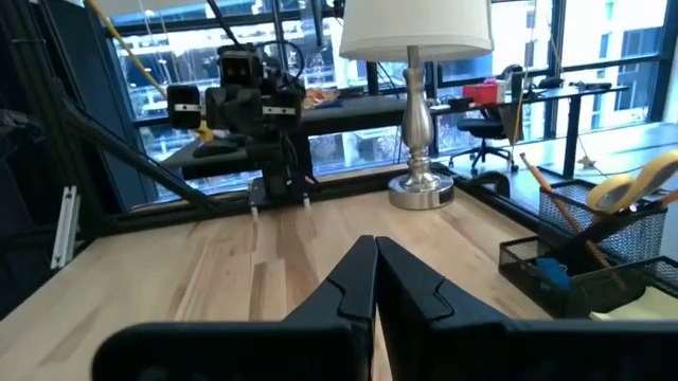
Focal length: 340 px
Of the spot at (443, 256) and the organizer located at (593, 259), which lies nearer to the camera?
Answer:
That would be the organizer located at (593, 259).
Between the spot at (348, 301) and the spot at (207, 311), which is further from where the shot was taken?
Answer:
Looks like the spot at (207, 311).
Give me the range from the camera to the spot at (396, 55). [centimetres]
Answer:
Approximately 58.2 centimeters.
how far apart the organizer located at (593, 259) and the spot at (226, 137)
[centimetres]
Answer:
Just about 99.1 centimeters.
Of the spot at (461, 228) and the spot at (110, 106), which has the smaller depth?
Answer:
The spot at (461, 228) is closer.
